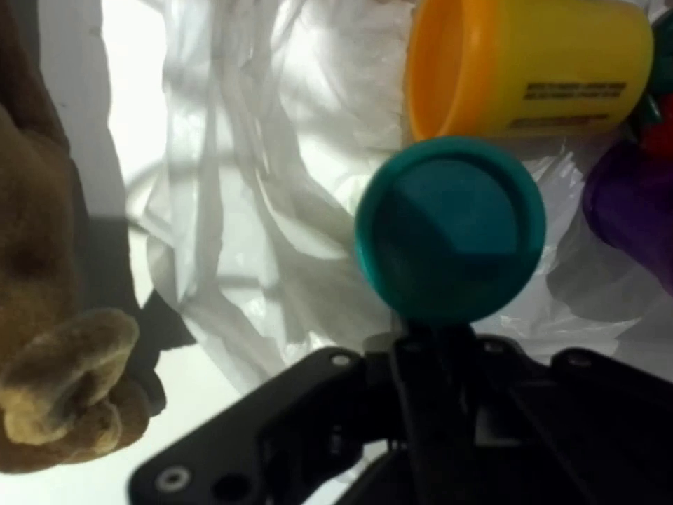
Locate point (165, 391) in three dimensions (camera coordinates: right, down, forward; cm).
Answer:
(-7.7, 6.2, 22.9)

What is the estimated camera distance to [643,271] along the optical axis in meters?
0.203

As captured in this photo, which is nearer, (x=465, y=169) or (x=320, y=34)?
(x=465, y=169)

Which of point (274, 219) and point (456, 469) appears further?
point (274, 219)

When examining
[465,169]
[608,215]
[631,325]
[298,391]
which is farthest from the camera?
[631,325]

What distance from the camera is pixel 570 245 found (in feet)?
0.653

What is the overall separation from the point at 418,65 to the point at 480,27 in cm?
3.7

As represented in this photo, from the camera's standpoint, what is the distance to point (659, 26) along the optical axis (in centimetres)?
14.6

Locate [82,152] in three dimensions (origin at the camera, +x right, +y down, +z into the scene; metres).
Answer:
(-0.090, -0.036, 0.183)

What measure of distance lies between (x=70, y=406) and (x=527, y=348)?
0.552 feet

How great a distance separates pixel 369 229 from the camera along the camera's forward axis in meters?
0.129

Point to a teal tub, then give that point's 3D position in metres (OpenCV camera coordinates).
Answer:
(449,231), at (0.029, -0.005, 0.133)

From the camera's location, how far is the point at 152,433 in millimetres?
239

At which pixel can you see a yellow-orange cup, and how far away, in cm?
(554, 76), 13.4 cm

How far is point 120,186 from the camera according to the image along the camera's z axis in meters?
0.189

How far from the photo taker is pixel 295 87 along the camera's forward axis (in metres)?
0.171

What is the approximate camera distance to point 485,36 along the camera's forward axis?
0.128 m

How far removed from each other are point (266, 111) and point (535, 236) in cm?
9.1

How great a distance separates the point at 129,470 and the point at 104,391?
0.118 m
